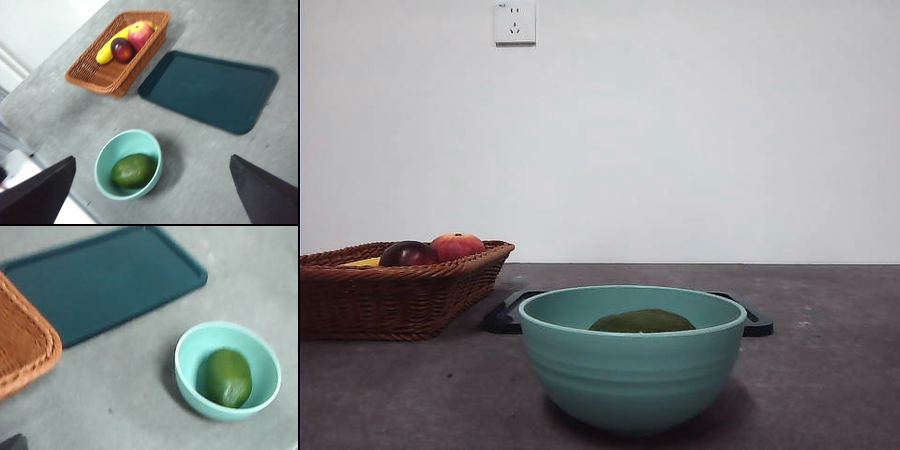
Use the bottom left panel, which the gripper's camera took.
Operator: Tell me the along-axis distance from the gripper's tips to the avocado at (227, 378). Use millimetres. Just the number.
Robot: 291
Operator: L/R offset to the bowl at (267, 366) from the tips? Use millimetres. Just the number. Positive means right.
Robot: 106
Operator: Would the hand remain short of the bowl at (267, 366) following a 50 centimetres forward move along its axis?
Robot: No.
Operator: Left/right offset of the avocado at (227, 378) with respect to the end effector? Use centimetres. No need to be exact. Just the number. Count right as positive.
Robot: 6
